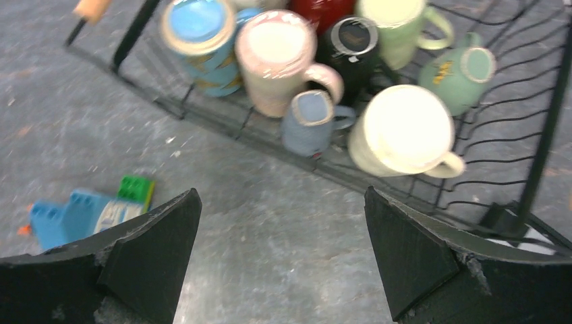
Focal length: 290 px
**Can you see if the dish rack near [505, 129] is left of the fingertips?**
no

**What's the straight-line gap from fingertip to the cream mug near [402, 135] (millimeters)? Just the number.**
215

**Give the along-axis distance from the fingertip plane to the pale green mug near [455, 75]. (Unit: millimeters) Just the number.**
231

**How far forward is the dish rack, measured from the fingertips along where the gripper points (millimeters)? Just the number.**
230

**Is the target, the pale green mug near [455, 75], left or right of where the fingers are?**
right

